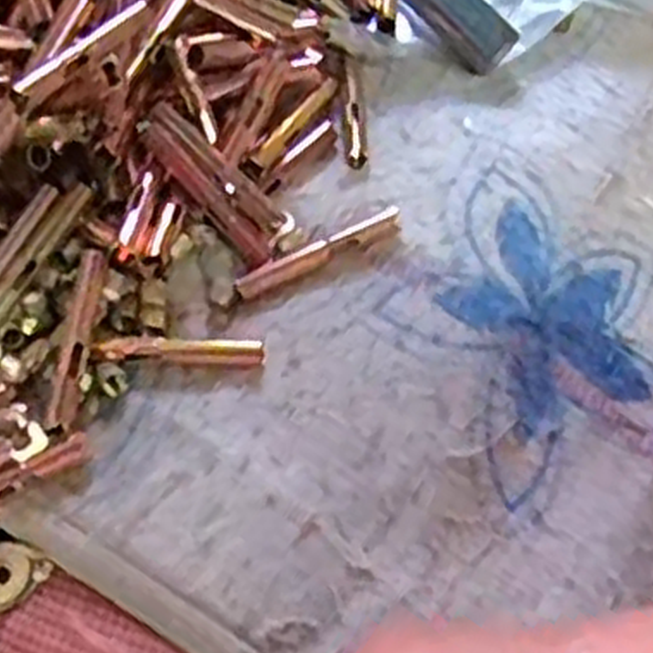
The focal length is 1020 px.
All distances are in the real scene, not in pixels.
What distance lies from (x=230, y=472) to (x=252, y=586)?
38mm

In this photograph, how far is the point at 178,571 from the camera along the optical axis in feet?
1.04

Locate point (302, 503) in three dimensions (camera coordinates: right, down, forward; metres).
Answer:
(-0.008, 0.057, 0.332)

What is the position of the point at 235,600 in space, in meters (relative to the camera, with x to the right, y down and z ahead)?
(-0.028, 0.082, 0.313)

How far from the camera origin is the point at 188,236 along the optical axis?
1.253 ft

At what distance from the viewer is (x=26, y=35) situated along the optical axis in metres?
0.36

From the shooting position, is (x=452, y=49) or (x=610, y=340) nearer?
(x=610, y=340)

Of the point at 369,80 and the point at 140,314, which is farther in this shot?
the point at 369,80

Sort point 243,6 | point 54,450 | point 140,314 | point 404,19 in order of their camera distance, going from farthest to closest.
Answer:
point 404,19 → point 243,6 → point 140,314 → point 54,450

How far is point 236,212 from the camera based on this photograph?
0.38 meters

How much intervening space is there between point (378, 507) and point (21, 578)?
0.12 metres

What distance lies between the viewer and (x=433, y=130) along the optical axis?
42.2 centimetres

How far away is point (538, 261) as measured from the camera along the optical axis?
392 mm

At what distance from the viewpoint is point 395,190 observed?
404 mm

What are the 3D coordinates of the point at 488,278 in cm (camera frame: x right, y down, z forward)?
(6.1, -1.8, 38.5)

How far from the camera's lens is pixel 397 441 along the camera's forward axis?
349mm

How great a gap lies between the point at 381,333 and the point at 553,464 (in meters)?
0.08

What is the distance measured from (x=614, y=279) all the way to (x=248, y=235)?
145 millimetres

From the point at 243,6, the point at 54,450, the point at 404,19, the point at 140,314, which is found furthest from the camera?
the point at 404,19

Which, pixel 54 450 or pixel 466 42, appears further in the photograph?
pixel 466 42

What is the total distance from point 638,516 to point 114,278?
0.679ft

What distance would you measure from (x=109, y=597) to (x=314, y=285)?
0.13 metres

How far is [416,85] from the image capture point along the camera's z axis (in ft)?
1.44
